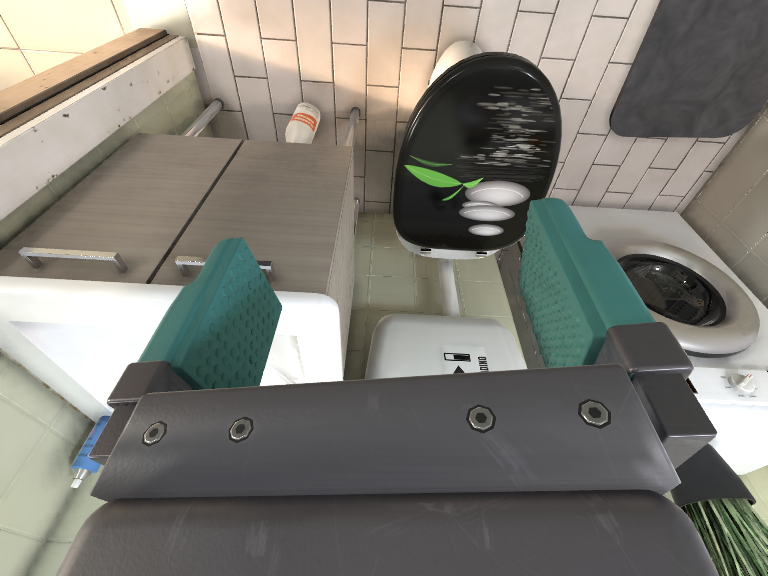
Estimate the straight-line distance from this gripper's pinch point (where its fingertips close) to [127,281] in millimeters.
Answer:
532

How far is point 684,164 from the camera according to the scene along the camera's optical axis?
4.169ft

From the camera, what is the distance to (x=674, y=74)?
41.83 inches

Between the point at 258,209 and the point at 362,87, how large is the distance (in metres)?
0.688

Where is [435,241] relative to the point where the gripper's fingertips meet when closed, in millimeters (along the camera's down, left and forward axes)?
(-116, -138, 837)

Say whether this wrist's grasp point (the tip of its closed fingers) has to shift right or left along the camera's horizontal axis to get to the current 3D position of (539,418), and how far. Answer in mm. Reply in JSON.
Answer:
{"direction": "right", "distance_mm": 24}

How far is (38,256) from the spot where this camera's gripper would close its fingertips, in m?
0.663

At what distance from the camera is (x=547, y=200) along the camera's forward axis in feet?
0.354

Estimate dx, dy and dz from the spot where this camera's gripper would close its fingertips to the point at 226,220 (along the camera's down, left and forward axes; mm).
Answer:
(-108, 275, 493)

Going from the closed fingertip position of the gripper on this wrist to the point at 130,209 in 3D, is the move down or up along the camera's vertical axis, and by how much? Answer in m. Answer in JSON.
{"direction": "up", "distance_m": 0.128}

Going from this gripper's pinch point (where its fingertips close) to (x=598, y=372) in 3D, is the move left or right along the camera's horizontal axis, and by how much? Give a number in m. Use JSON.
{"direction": "right", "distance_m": 0.036}

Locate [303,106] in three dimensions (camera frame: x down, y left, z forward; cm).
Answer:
(-56.8, 25.2, 112.3)

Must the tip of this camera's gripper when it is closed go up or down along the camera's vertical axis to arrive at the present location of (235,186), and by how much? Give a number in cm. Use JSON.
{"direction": "up", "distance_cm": 18.8}

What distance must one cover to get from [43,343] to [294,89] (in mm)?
940

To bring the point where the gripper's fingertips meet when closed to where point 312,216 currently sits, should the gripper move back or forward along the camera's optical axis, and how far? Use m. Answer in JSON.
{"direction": "forward", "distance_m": 0.515}

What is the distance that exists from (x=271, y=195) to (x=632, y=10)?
42.80 inches

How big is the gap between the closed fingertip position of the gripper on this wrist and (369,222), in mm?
1297

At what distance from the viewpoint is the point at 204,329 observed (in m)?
0.099

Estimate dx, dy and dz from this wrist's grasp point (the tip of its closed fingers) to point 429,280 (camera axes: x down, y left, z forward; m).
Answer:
(-0.015, -0.151, 1.067)

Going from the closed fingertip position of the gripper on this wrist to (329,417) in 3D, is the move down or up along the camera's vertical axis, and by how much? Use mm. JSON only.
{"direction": "down", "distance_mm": 33}
